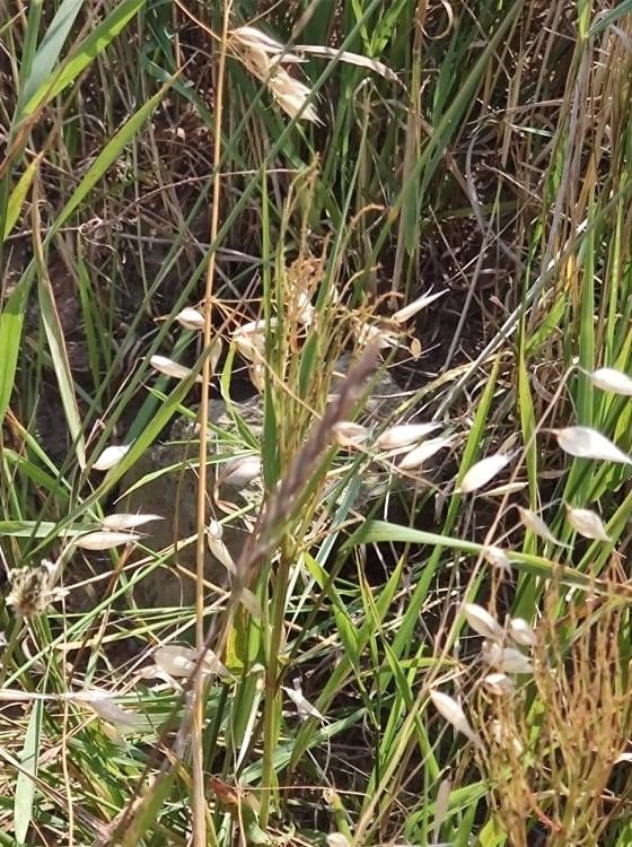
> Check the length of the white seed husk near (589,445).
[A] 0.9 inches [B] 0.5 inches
[A] 0.9 inches
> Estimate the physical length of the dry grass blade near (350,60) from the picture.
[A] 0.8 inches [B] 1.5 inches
[B] 1.5 inches
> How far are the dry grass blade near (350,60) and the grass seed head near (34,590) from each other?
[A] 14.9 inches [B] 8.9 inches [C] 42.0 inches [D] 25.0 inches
[B] 8.9 inches
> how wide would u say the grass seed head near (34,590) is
0.7 inches.
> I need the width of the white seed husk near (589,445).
0.3 inches.
